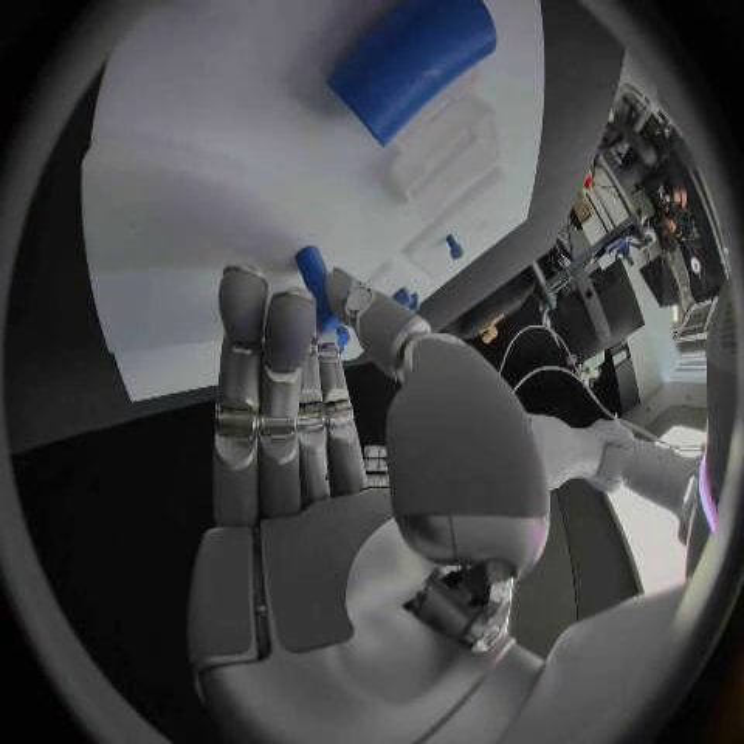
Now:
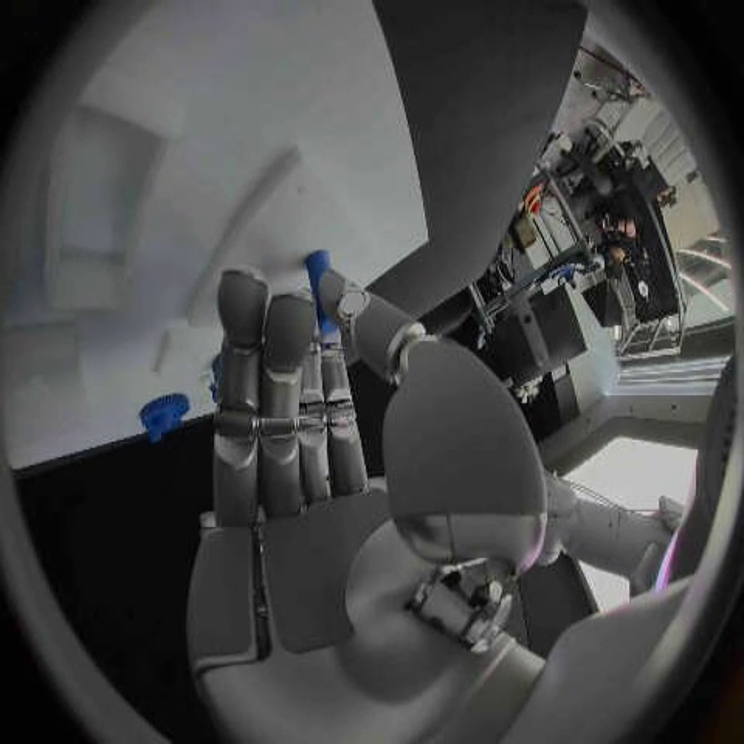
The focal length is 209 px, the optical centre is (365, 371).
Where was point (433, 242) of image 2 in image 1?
[530, 221]
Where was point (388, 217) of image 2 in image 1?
[514, 207]
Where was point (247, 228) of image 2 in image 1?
[469, 204]
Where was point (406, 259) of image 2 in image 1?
[509, 235]
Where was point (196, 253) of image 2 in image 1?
[440, 211]
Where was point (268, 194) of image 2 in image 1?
[483, 189]
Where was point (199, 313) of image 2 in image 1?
[415, 252]
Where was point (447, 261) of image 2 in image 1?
[530, 237]
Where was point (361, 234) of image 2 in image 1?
[500, 217]
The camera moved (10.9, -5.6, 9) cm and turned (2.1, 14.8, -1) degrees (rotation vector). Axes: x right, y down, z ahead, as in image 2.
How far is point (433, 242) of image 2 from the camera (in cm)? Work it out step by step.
Same point in image 1: (530, 221)
Lens distortion: too large to triangulate
Depth ~ 21.5 cm
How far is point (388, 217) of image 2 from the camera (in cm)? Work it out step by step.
Same point in image 1: (514, 207)
Lens distortion: too large to triangulate
Depth ~ 13.9 cm
